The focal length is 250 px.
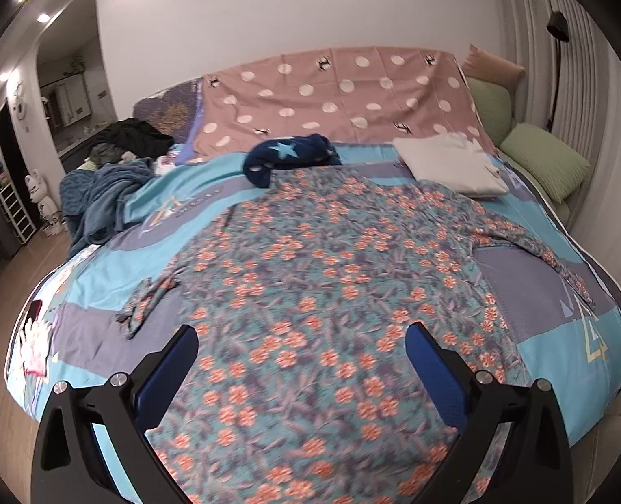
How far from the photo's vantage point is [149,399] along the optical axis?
0.192 ft

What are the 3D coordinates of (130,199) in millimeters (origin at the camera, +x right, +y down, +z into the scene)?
(-642, -192, 712)

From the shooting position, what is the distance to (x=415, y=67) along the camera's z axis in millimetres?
955

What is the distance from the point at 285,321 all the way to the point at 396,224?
0.775 feet

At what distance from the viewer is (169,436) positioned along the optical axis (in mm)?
170

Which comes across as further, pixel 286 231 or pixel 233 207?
pixel 233 207

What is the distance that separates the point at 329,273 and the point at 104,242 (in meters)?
0.833

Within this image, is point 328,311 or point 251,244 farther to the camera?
point 251,244

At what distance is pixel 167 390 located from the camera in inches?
2.79

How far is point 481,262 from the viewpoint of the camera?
0.306 m

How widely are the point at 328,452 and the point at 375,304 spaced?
0.557 ft

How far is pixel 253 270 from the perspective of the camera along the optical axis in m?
0.334

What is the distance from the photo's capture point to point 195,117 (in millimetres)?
1077

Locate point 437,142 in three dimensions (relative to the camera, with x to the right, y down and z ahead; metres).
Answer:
(0.317, -0.272, 0.521)

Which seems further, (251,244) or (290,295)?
(251,244)

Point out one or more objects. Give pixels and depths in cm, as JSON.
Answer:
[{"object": "folded white garment", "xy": [448, 165], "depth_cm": 44.7}, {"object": "blue blanket", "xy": [99, 193], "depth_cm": 65.8}, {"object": "star", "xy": [290, 153], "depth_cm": 47.8}, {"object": "pink dotted cloth", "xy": [338, 92], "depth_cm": 101.7}]

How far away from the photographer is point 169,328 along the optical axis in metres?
0.296

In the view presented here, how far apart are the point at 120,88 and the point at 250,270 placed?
1900mm
